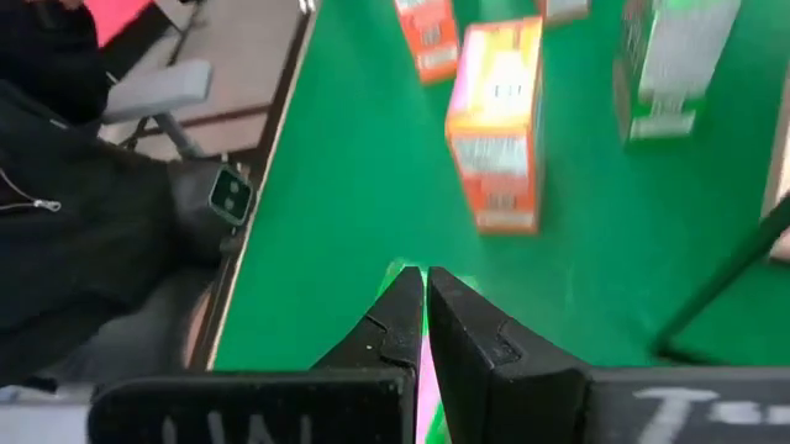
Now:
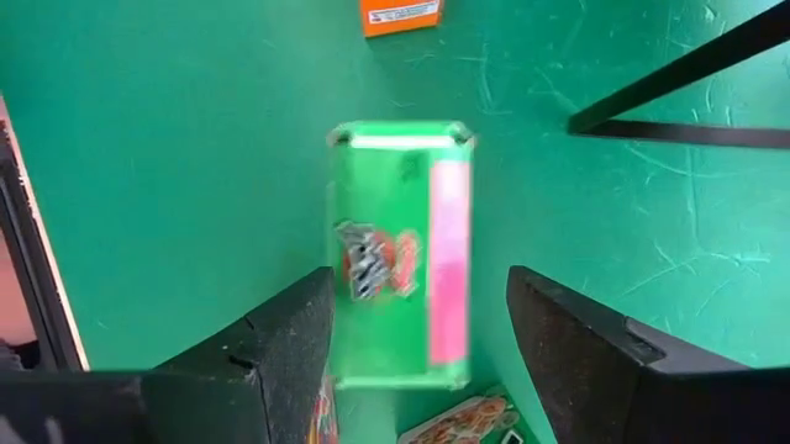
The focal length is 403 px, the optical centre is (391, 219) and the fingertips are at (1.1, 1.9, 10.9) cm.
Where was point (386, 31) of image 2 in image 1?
[495, 232]
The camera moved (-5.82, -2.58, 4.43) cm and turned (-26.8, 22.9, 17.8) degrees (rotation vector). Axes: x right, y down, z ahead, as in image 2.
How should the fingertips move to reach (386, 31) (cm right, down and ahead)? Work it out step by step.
Same point in image 1: (495, 232)
Lens distortion: small
Without the rotation = (495, 232) rotated by (26.8, -22.9, -17.8) degrees = (300, 24)
Disparity in x = 300 - 386 = -86 px
Pixels from centre = 300 - 391 = -91 px
Depth = (focal length · move right - pixels from centre · move ahead) / disparity = (403 · (-5.82) - (-91) · 4.43) / (-86) = (-2345.46 - (-403.13)) / (-86) = -1942.33 / (-86) = 22.6 cm
Right of the camera = (x - centre x) · depth / focal length = (386 - 391) · 22.6 / 403 = -0.3 cm
Down from the camera = (y - centre y) · depth / focal length = (31 - 219) · 22.6 / 403 = -10.5 cm
From the fingertips = (right, down, depth) - fingertips = (-0.3, -10.5, 22.6) - (1.1, 1.9, 10.9) = (-1.4, -12.4, 11.7) cm
Between the fingers? no
